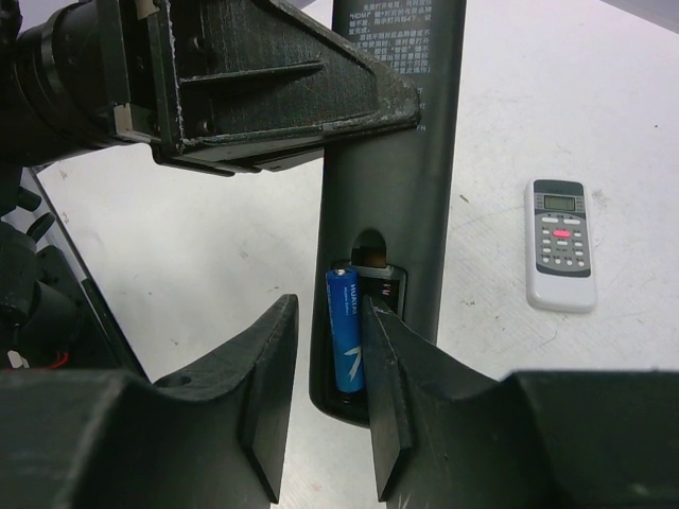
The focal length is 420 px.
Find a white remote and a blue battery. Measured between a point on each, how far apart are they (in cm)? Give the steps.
White remote: at (559, 269), depth ≈ 35.8 cm
Blue battery: at (343, 280), depth ≈ 13.8 cm
Offset in the image plane ≈ 19.0 cm
Depth offset = 35.8 − 13.8 = 22.0 cm
Total distance = √(offset in the image plane² + depth offset²) = √(19.0² + 22.0²) = 29.1 cm
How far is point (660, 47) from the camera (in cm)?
48.9
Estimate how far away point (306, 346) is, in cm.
37.3
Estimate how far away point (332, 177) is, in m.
0.148
